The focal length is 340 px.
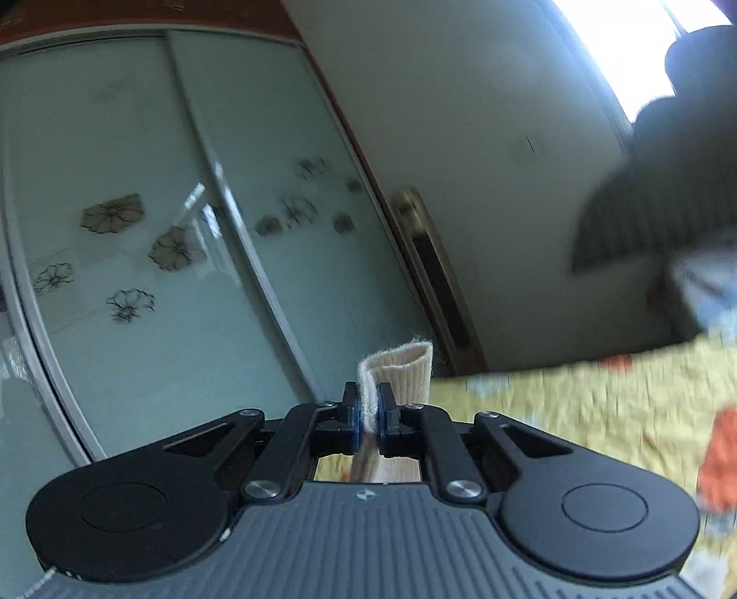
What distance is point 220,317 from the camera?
942 mm

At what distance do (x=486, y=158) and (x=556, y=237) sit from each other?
0.424 metres

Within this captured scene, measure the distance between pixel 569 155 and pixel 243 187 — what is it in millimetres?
1200

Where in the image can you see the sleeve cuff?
[406,369]

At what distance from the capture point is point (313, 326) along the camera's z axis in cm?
115.1

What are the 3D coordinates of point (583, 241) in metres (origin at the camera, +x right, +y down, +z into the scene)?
(0.846, -0.258, 1.107)

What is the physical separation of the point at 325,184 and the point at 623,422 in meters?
1.297

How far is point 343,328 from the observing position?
1247 millimetres

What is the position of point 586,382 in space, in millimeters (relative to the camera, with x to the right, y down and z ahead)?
(398, 132, 510)

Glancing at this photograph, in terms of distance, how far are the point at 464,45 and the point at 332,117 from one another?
71.8 cm

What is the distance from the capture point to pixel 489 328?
146.2cm

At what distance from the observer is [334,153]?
4.682 ft

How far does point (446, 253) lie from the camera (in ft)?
4.317

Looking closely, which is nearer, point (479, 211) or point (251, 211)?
point (251, 211)

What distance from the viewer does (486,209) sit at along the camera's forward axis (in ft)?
4.309

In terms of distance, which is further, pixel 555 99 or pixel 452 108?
pixel 452 108

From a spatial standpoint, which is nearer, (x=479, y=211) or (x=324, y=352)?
(x=324, y=352)

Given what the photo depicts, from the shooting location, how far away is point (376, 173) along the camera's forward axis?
1.557 m
